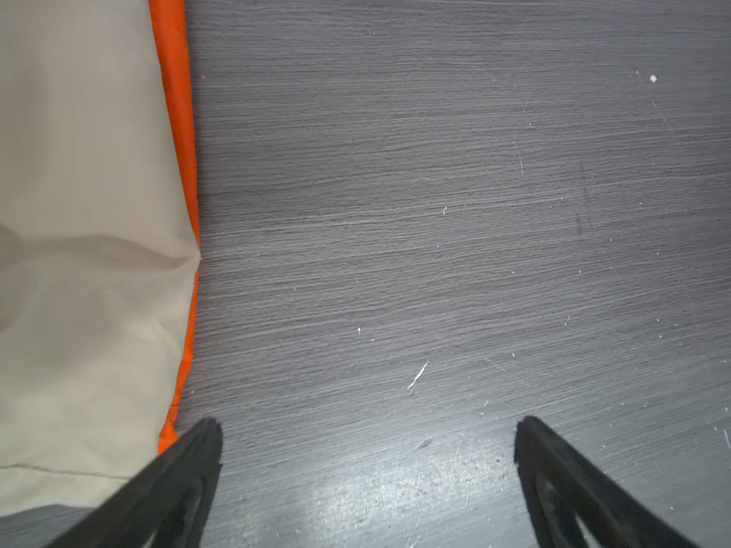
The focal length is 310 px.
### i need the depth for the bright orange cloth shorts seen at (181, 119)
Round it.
Approx. 0.19 meters.

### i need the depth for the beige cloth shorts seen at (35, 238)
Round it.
Approx. 0.15 meters.

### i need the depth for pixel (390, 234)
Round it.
Approx. 0.24 meters.

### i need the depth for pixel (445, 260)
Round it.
Approx. 0.25 meters.

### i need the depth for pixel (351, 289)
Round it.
Approx. 0.23 meters.

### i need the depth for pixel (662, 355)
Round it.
Approx. 0.29 meters.

